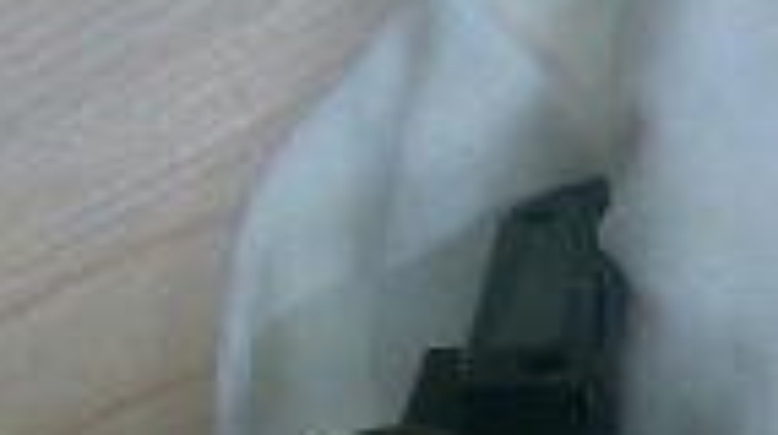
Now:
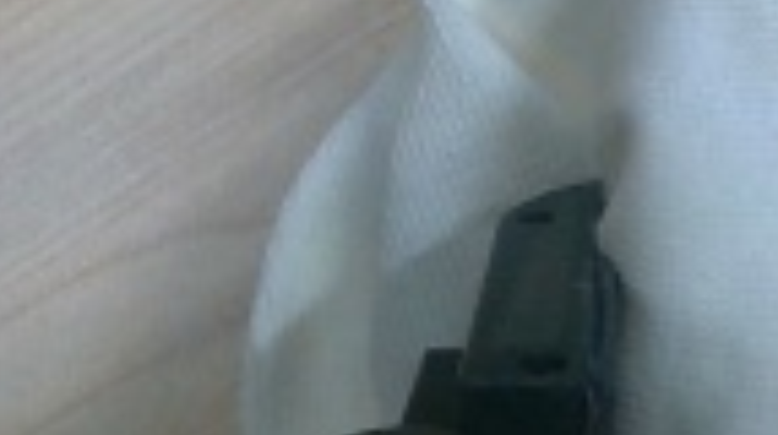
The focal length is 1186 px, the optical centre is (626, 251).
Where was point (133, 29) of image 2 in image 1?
out of view
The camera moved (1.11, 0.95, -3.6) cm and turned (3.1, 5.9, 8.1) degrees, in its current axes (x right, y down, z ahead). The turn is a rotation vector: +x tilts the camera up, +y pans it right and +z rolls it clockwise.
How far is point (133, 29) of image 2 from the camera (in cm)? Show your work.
In image 1: out of view, so can't triangulate
Depth ≈ 15.5 cm
